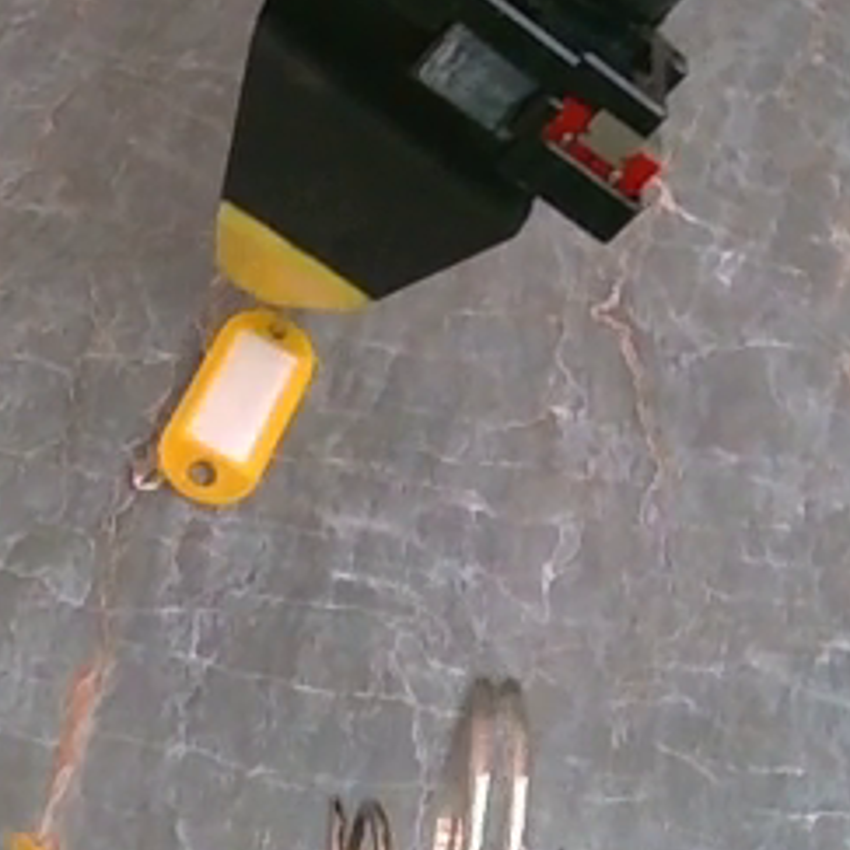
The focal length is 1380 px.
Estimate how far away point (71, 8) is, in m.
0.356
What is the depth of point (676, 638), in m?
0.291
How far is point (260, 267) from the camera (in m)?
0.267
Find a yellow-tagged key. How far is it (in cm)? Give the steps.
Location: (218, 442)
Endpoints: (193, 384), (282, 432)
Span in the image = sqrt((282 - 193)^2 + (432 - 384)^2) = 101 px
Physical span ≈ 2.0 cm
Depth = focal length * physical span / span in the image = 1380 * 2.0 / 101 = 27.3 cm
